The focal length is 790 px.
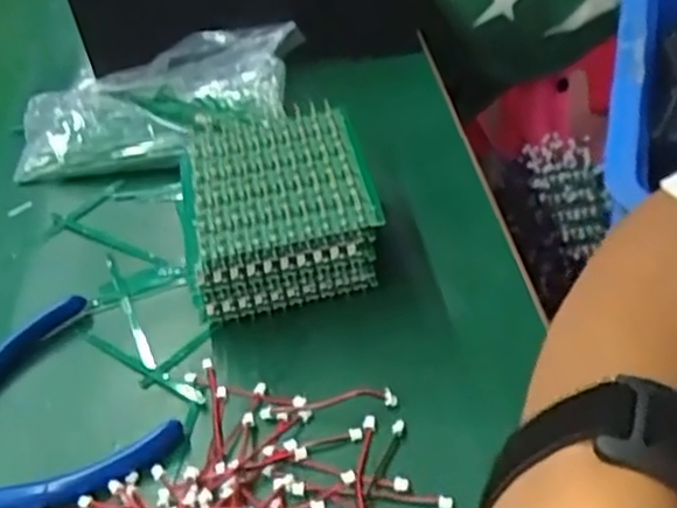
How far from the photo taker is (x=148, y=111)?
0.475 metres

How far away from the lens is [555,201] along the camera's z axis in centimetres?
76.6

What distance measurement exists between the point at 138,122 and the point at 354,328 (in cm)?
20.0

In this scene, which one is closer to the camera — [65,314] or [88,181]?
[65,314]

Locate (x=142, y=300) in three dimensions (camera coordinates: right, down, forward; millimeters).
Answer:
(-99, 24, 393)

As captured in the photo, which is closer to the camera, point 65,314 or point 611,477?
point 611,477

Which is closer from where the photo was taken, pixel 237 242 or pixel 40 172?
pixel 237 242

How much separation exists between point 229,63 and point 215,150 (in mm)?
166

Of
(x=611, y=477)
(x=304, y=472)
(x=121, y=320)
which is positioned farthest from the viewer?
(x=121, y=320)

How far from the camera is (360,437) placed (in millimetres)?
314

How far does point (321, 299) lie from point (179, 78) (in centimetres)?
25.8

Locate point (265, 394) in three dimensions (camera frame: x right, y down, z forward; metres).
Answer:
(-0.031, 0.059, 0.336)

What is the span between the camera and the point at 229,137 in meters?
0.389

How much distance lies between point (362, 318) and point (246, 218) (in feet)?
0.232

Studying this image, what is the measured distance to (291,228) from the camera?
1.101 ft

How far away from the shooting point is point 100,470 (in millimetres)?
308

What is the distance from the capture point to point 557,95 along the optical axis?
121.7cm

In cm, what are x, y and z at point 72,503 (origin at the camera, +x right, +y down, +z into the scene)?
(-10.4, 9.7, 30.7)

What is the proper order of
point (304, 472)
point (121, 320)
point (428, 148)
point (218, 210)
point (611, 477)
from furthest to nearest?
1. point (428, 148)
2. point (121, 320)
3. point (218, 210)
4. point (304, 472)
5. point (611, 477)

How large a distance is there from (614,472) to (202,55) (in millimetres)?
416

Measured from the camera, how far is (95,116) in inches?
19.38

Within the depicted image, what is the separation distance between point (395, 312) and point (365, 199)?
0.057 meters

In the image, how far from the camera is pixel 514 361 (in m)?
0.358
